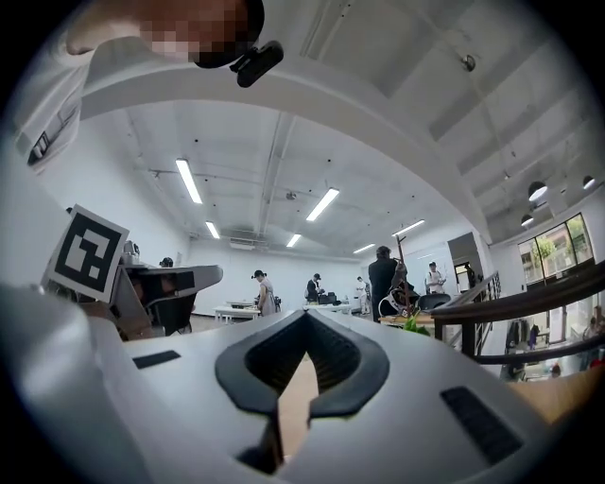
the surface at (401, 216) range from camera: 4.49 m
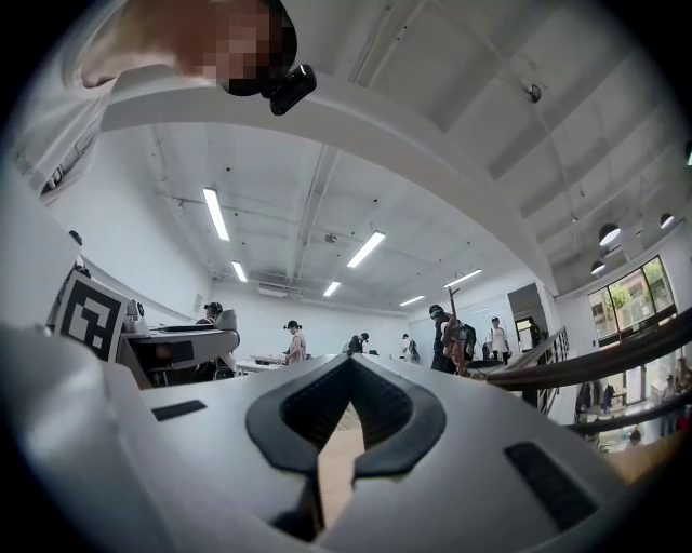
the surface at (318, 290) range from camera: 5.76 m
